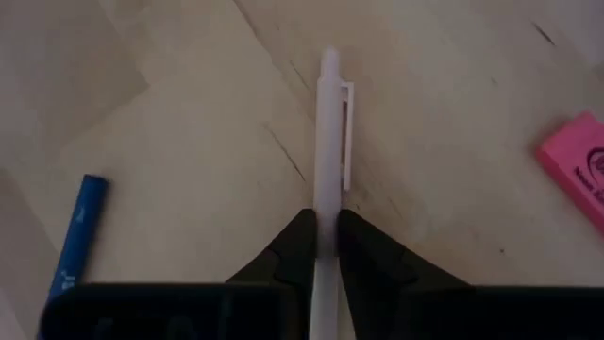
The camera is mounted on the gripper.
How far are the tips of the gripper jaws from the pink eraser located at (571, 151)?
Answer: That's about 3 in.
